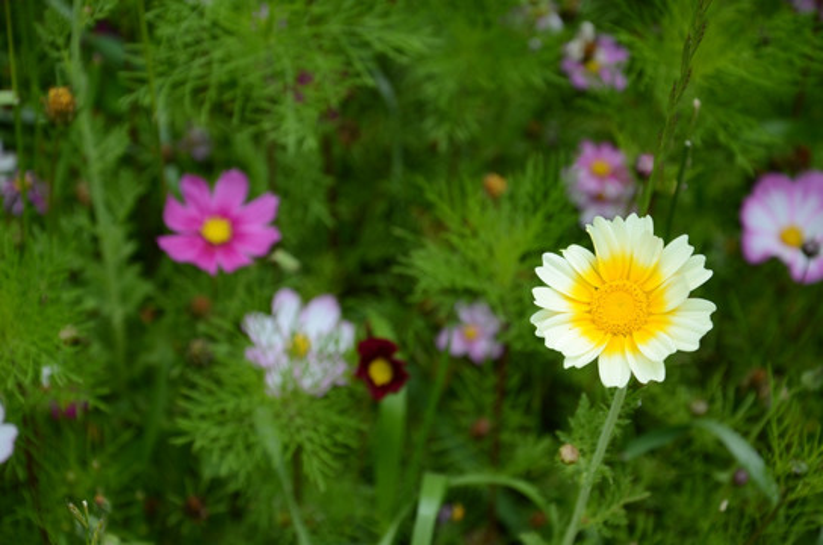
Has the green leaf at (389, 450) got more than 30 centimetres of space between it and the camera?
Yes
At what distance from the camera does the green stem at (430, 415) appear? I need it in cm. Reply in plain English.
It's about 60.3 centimetres away.
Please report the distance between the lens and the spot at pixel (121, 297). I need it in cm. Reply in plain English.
69.9 centimetres, roughly.
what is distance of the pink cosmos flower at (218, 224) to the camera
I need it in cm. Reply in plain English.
That's 64.7 centimetres.
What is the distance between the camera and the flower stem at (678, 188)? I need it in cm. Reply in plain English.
Estimated at 54.8 centimetres.
